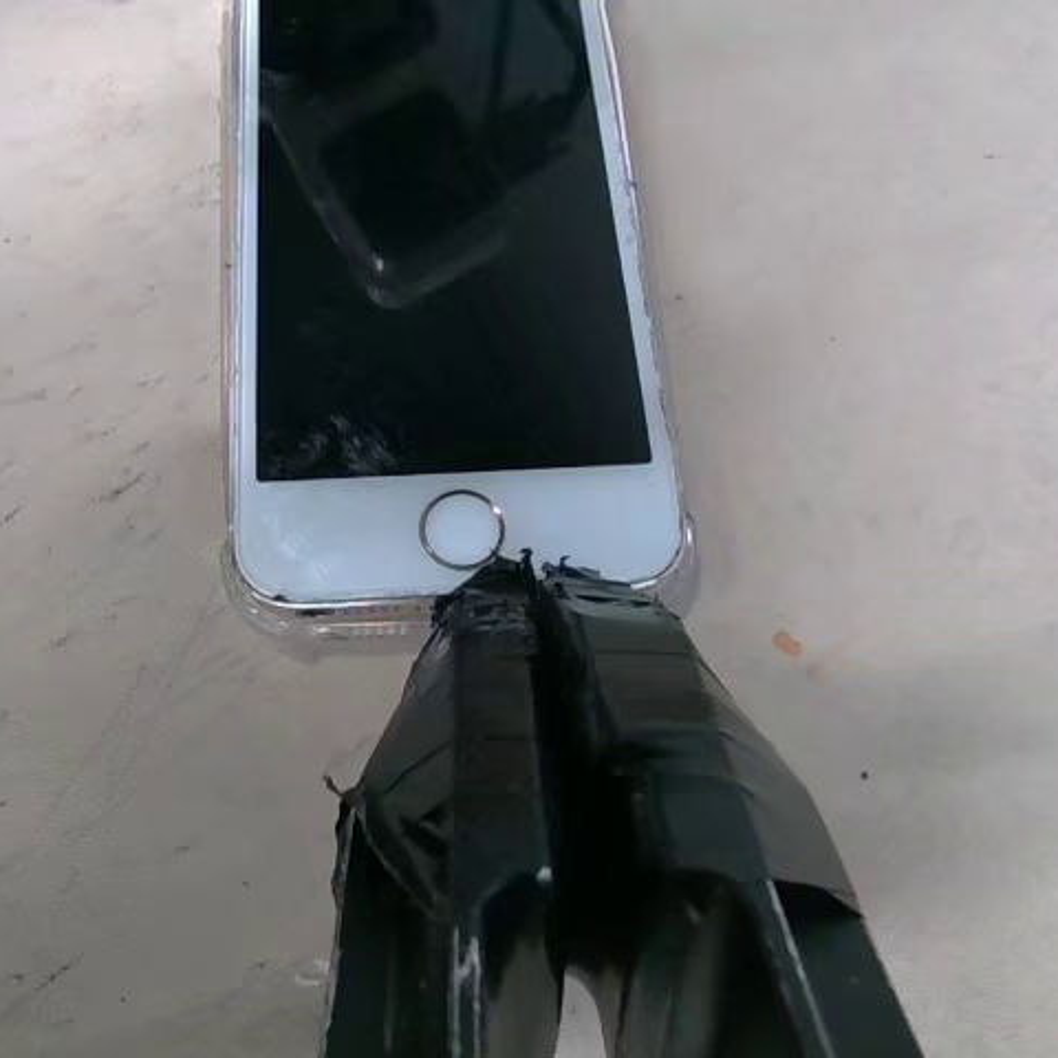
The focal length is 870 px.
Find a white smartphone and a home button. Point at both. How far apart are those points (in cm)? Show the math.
White smartphone: pixel (446, 406), depth ≈ 11.7 cm
Home button: pixel (461, 523), depth ≈ 11.3 cm
Gap in the image plane ≈ 1.6 cm
Depth gap = 11.7 - 11.3 = 0.4 cm
Distance = √(gap in the image plane² + depth gap²) = √(1.6² + 0.4²) = 1.6 cm
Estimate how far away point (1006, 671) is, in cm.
11.3
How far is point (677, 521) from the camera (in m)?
0.117
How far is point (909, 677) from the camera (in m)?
0.112
